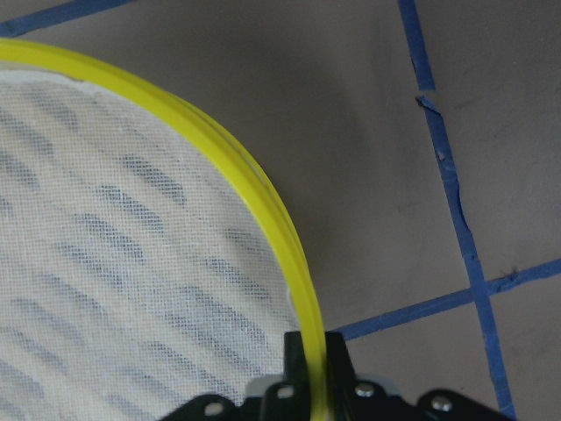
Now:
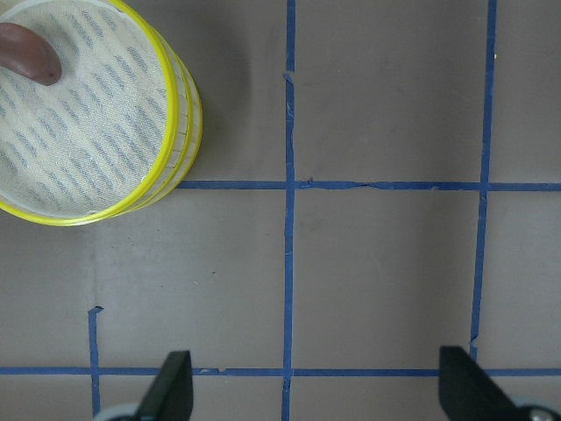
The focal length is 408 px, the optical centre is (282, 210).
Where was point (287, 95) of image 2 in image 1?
[435, 134]
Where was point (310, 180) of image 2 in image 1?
[513, 272]
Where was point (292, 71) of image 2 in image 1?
[431, 89]
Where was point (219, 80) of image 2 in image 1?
[304, 145]
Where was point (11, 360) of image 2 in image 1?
out of view
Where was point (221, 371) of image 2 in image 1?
out of view
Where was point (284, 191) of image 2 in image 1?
[471, 305]
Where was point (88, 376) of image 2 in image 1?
out of view
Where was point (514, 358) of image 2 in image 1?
out of view
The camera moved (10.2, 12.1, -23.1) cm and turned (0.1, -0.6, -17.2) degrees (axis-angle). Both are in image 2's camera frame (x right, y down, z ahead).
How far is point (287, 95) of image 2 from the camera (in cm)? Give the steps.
In image 1: (435, 134)
Lens distortion: small
With the camera's turn undone = (435, 134) rotated by (-0.1, 0.6, 17.2) degrees = (455, 184)
Parallax in x = 455 - 287 = 168 px
Pixels from centre = 455 - 282 = 173 px
Depth = (focal length · move right - pixels from centre · move ahead) / parallax = (408 · 10.2 - 173 · (-23.1)) / 168 = (4161.6 - (-3996.3)) / 168 = 8157.9 / 168 = 48.6 cm
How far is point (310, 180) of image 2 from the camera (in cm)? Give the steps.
In image 1: (513, 272)
Lens distortion: small
With the camera's turn undone = (513, 272) rotated by (-0.1, 0.6, 17.2) degrees = (490, 340)
Parallax in x = 490 - 310 = 180 px
Pixels from centre = 490 - 282 = 208 px
Depth = (focal length · move right - pixels from centre · move ahead) / parallax = (408 · 10.2 - 208 · (-23.1)) / 180 = (4161.6 - (-4804.8)) / 180 = 8966.4 / 180 = 49.8 cm
